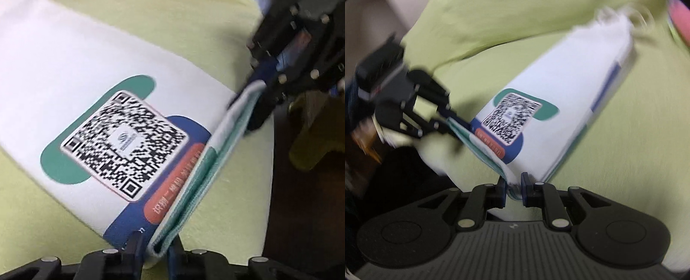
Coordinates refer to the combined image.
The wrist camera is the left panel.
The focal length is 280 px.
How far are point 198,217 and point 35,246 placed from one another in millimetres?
112

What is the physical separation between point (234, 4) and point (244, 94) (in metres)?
0.272

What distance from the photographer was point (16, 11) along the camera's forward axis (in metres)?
0.271

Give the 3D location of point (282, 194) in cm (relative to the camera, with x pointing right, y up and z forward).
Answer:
(26.0, -12.3, 61.5)

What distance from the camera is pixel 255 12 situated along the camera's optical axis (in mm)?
395

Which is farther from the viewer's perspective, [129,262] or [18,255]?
[18,255]

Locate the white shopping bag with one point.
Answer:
(51, 76)

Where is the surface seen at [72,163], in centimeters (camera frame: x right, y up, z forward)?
(-6.9, -1.6, 18.7)

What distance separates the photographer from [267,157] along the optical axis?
0.750 ft

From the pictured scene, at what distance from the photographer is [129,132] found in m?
0.203

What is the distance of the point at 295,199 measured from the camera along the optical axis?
0.609m

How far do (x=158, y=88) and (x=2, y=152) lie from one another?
0.457ft

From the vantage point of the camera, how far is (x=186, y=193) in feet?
0.554

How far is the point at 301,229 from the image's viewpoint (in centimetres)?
56.6

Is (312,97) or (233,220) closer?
(233,220)

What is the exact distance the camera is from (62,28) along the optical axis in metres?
0.263

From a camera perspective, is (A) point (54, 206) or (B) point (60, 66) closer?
(A) point (54, 206)

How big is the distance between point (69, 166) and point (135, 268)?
0.361ft
